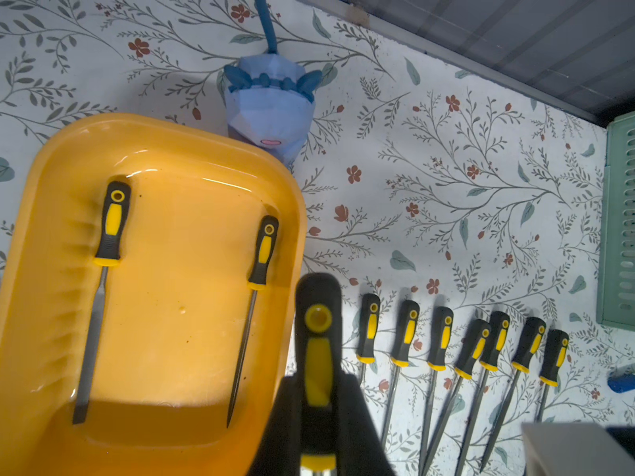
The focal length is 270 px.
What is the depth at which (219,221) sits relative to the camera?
23.3cm

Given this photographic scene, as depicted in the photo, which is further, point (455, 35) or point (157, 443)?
point (455, 35)

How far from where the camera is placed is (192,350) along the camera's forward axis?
225 mm

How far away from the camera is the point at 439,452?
0.284 m

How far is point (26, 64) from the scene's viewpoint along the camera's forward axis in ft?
0.663

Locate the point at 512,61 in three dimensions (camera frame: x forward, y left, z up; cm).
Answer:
(33.3, -24.2, 20.5)

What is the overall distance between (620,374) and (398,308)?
343 millimetres

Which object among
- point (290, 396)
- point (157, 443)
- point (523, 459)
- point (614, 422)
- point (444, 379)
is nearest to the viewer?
point (290, 396)

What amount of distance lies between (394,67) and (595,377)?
0.441m

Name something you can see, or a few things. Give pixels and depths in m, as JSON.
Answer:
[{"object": "mustard-yellow storage box", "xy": [141, 127], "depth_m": 0.165}, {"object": "held file", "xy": [318, 313], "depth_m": 0.083}]

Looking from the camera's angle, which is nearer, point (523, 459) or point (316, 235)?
point (316, 235)

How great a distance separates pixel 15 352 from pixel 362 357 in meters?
0.245

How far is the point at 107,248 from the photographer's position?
20.0 centimetres

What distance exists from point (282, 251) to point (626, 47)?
16.53 inches

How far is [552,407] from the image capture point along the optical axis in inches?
12.81

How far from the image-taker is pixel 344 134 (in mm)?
267

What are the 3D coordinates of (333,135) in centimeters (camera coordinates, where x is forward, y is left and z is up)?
(26.4, -1.5, 9.5)

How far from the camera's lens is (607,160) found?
1.182ft
